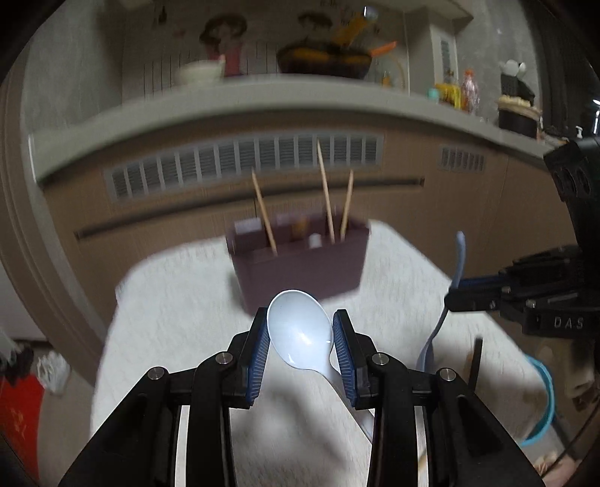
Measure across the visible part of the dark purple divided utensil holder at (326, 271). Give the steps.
Actual size ≈ 17.2 cm
Edge pixels: (235, 273), (366, 245)
Size in pixels = √((366 - 235)² + (273 - 245)²) = 134 px
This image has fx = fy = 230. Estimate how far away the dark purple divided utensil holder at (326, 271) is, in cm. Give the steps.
Depth = focal length · actual size / size in pixels = 230 · 17.2 / 134 = 29.5 cm
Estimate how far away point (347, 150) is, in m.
0.44
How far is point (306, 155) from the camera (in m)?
0.42
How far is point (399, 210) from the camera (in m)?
0.55
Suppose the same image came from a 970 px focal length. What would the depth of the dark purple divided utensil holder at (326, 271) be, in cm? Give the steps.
Depth = focal length · actual size / size in pixels = 970 · 17.2 / 134 = 124.5 cm
